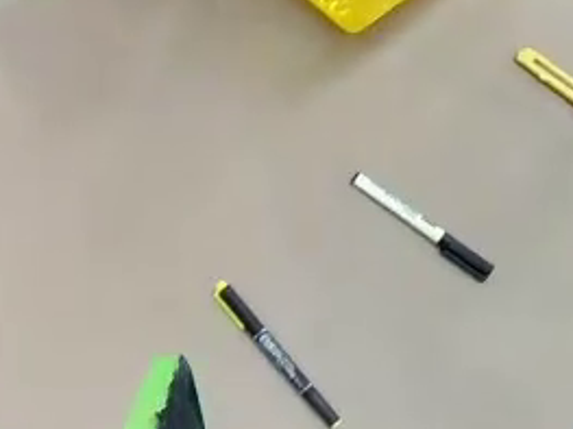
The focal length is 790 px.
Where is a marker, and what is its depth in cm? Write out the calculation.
Pixel: (227, 299)
Endpoints: (217, 286), (334, 423)
Size in pixels = √((334 − 217)² + (423 − 286)²) = 180 px
True size ≈ 13.0 cm
Depth = focal length × true size / size in pixels = 790 × 13.0 / 180 = 57.1 cm
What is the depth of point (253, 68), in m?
0.684
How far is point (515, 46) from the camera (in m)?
0.791
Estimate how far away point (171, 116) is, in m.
0.633
